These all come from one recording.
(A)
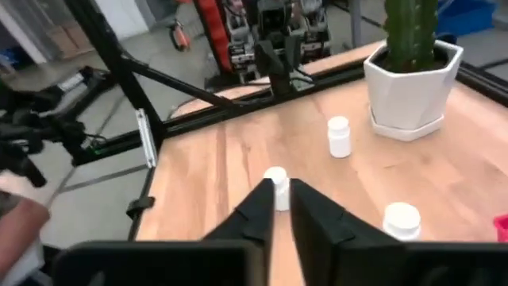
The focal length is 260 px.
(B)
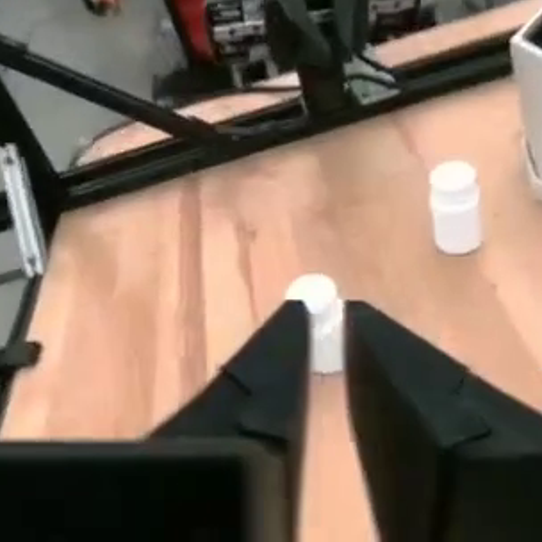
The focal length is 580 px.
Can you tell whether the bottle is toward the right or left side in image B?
right
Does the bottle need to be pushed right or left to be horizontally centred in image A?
left
